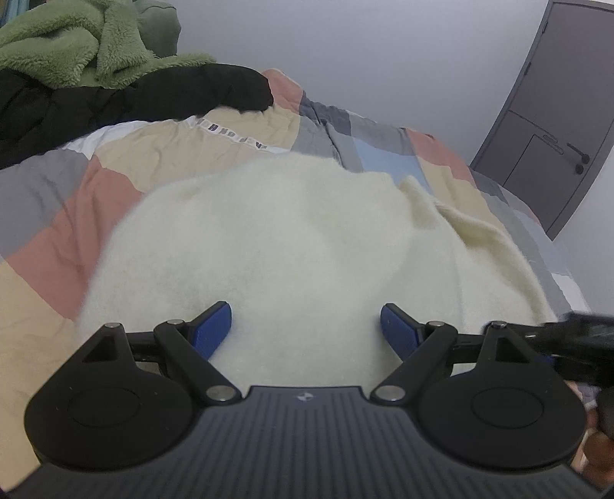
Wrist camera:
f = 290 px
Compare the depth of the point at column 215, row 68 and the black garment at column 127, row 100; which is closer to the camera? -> The black garment at column 127, row 100, by the look of it.
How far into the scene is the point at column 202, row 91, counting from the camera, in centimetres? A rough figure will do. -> Approximately 44 centimetres.
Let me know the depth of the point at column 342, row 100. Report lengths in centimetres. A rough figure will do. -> Roughly 158 centimetres.
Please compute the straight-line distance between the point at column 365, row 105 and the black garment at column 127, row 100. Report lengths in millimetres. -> 1535 millimetres or so.
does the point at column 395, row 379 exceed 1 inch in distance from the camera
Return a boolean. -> true
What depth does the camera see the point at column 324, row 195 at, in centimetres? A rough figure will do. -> The point at column 324, row 195 sits about 27 centimetres away.
